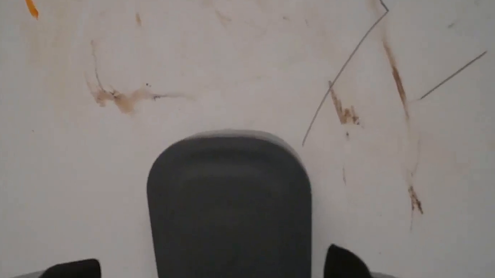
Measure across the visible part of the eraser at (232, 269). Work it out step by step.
True size ≈ 5.9 cm
Endpoints: (156, 269), (311, 269)
Apparent size = 311 − 156 = 155 px
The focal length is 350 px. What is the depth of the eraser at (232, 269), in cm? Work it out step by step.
Distance = focal length × true size ÷ apparent size = 350 × 5.9 ÷ 155 = 13.3 cm
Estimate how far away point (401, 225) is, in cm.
13.3
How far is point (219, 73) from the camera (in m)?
0.130
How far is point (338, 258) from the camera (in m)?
0.100
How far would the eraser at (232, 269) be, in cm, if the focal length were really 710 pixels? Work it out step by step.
Distance = focal length × true size ÷ apparent size = 710 × 5.9 ÷ 155 = 27.0 cm
